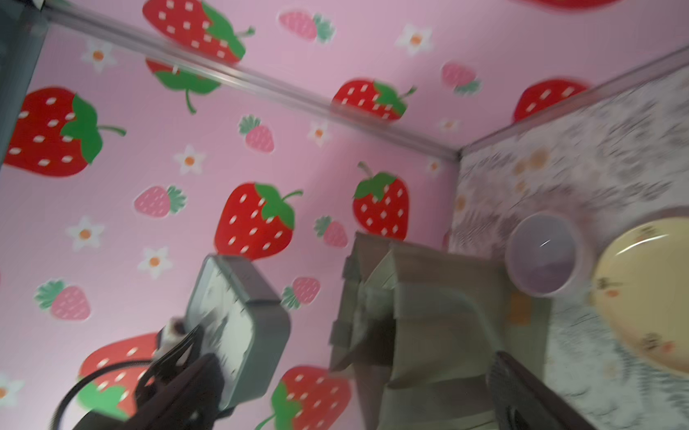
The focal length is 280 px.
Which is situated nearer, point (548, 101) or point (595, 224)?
point (595, 224)

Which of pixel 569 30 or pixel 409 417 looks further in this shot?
pixel 569 30

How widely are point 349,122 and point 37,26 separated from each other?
636 mm

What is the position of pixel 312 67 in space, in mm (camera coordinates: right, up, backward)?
(-66, 287, -579)

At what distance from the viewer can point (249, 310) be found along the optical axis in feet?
0.791

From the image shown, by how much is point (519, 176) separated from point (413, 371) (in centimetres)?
41.6

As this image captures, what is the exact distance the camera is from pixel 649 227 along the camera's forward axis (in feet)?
1.022

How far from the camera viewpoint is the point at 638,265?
1.051 feet

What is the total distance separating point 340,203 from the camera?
0.710 metres

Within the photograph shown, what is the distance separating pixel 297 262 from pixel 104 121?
19.03 inches

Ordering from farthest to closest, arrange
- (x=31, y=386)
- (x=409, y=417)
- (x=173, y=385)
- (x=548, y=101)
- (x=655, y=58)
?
(x=31, y=386) > (x=548, y=101) > (x=655, y=58) > (x=409, y=417) > (x=173, y=385)

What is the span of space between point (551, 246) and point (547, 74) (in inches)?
10.45

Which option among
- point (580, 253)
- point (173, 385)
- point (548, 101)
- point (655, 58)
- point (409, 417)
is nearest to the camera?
point (173, 385)

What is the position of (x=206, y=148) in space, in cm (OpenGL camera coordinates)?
(-31.0, 14.0, -63.6)

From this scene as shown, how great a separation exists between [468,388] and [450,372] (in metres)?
0.030

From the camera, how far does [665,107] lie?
33.2cm

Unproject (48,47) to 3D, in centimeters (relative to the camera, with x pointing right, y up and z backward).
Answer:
(-58.7, 31.0, -57.2)

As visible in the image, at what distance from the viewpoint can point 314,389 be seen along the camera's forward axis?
0.666m

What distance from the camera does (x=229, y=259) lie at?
30.0 centimetres

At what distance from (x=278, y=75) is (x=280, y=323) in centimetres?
55.8

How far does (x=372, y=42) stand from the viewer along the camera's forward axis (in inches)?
18.66

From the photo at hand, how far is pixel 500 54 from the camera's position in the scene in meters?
0.430
